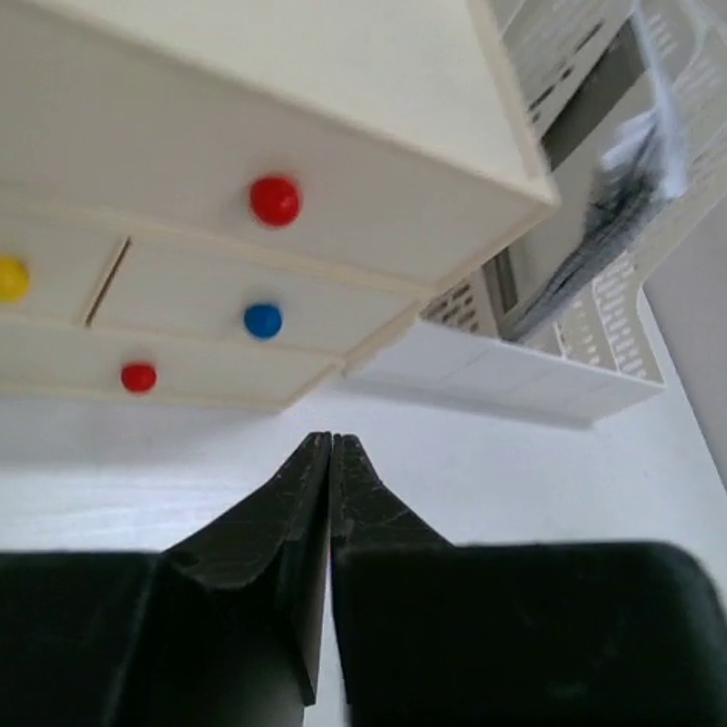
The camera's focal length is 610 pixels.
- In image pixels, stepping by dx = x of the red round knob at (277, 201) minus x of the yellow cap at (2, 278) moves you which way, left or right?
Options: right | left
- right
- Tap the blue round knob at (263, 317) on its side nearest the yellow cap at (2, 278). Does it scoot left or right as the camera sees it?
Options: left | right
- right
